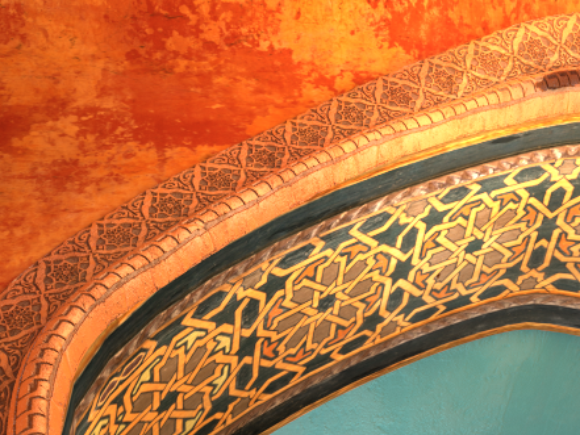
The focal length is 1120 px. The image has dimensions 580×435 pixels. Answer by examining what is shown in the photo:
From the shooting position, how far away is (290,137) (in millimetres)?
3644

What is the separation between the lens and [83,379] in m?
2.94

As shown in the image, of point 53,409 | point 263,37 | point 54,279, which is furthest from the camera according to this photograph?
point 263,37

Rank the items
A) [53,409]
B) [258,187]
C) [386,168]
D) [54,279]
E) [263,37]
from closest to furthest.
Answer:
[53,409] → [54,279] → [258,187] → [386,168] → [263,37]

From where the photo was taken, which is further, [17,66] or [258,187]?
[17,66]

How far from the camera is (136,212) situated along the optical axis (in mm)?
3294

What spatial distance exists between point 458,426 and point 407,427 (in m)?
0.26

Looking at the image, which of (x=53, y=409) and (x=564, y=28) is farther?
(x=564, y=28)

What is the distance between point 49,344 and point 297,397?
61.9 inches

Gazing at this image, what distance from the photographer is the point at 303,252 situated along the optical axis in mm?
3664

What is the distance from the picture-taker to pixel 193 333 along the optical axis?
136 inches

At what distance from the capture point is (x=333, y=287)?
12.8 ft

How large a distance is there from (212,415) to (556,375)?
197 centimetres

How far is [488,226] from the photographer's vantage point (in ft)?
13.9

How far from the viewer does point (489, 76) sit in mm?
3904

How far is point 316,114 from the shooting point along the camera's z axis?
12.3ft

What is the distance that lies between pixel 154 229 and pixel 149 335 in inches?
11.7

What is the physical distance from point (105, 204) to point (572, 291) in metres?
2.15

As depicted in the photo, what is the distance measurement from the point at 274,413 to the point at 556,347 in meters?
1.52

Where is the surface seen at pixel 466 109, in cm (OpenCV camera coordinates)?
(58, -36, 377)

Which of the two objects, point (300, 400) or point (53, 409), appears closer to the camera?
point (53, 409)

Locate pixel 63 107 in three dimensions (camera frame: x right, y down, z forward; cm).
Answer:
(-68, -32, 365)

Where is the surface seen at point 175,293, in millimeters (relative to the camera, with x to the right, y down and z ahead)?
(-317, 220, 3258)
